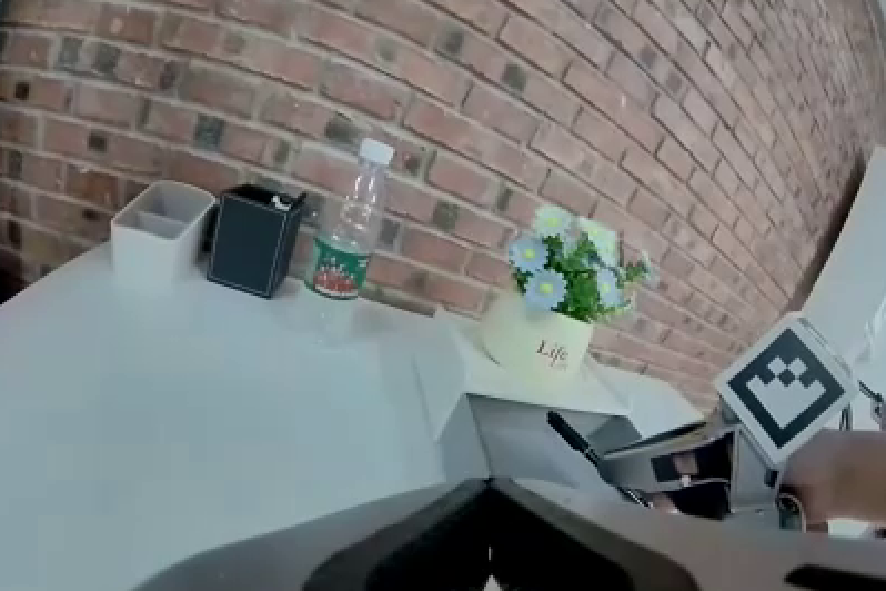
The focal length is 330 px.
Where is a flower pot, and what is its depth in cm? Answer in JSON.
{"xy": [534, 343], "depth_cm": 34.2}
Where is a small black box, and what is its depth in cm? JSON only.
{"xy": [258, 221], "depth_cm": 34.6}
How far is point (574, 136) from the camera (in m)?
0.514
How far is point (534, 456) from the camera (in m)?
0.343
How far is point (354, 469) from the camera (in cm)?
24.4
